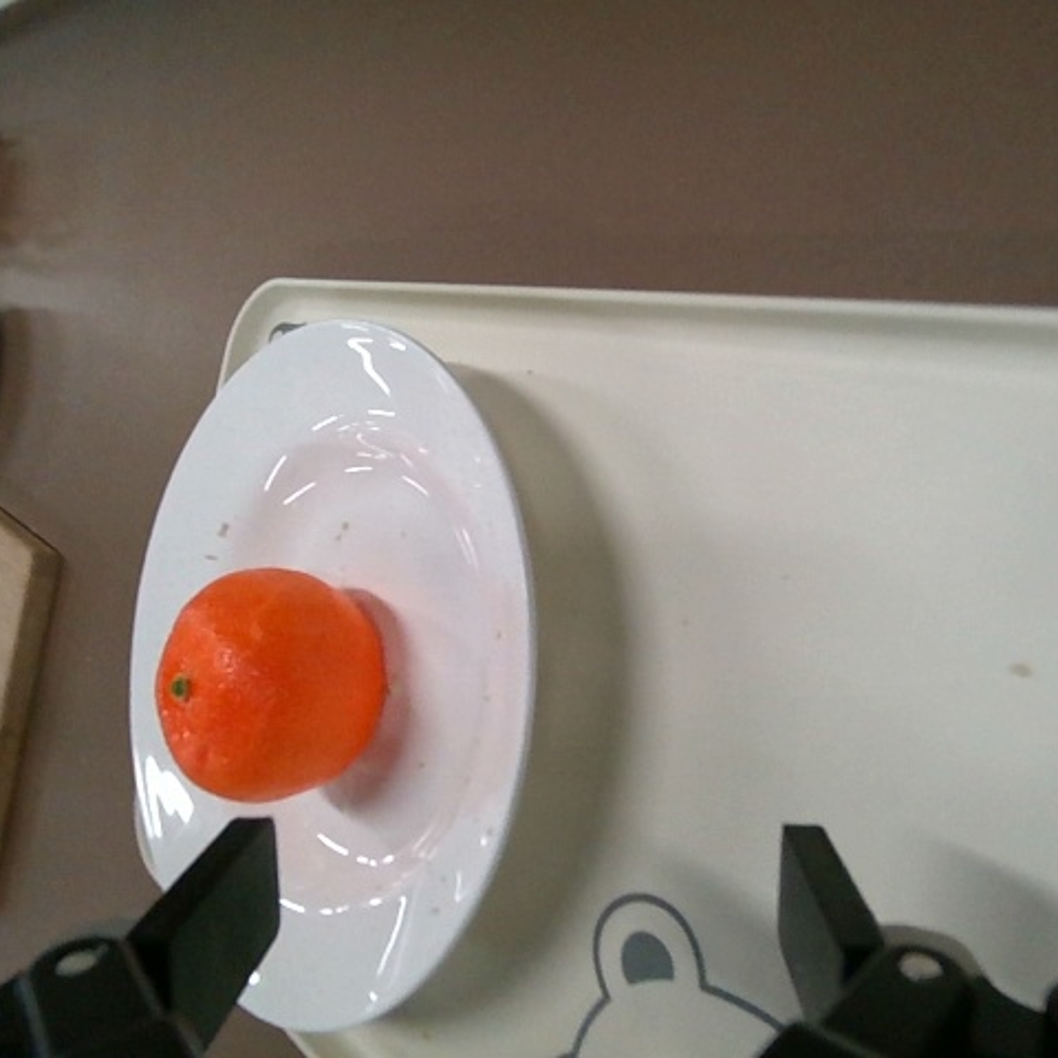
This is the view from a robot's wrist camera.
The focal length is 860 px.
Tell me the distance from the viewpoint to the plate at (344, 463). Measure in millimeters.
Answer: Approximately 306 millimeters.
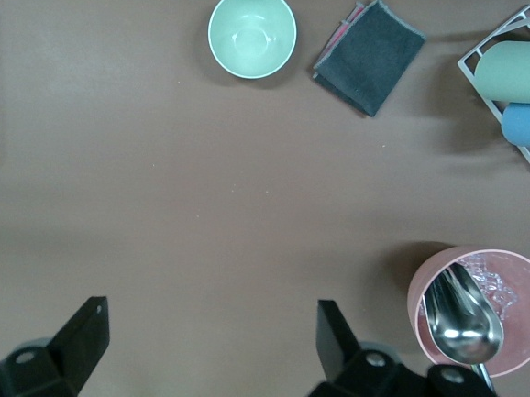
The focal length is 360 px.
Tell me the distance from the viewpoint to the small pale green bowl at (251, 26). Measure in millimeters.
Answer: Approximately 520 millimeters.
